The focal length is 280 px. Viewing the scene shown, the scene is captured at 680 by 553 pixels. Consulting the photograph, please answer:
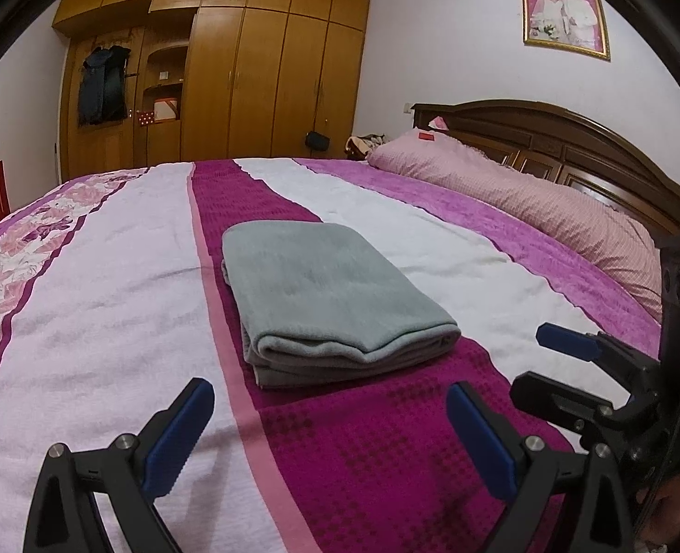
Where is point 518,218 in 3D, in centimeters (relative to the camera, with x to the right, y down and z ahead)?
(59.2, -20.5, 79.6)

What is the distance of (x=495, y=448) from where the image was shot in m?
0.061

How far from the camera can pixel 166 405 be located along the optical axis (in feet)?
0.397

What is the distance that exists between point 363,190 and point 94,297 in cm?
64.8

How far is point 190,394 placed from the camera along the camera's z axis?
81mm

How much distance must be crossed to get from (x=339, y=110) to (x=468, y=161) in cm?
187.6

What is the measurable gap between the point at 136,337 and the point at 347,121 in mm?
2916

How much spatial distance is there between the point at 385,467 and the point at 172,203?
512 mm

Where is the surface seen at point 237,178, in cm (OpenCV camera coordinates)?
(-26.9, -26.8, 69.3)

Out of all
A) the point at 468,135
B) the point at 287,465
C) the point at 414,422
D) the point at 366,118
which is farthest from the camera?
the point at 366,118

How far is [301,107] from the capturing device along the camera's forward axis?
2297 millimetres

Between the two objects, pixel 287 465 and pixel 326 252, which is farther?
pixel 326 252

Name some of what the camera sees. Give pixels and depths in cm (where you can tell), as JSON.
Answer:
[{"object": "bed", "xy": [110, 308], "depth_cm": 17.4}, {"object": "pink pillow", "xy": [548, 202], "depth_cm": 71.3}, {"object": "grey pants", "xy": [336, 304], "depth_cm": 18.4}, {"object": "dark headboard", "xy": [571, 137]}]

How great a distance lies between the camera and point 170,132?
6.346 feet

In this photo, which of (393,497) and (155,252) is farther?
(155,252)

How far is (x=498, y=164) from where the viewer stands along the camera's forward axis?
3.848 feet

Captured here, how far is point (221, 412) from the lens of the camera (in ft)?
0.415

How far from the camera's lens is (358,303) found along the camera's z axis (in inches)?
7.59
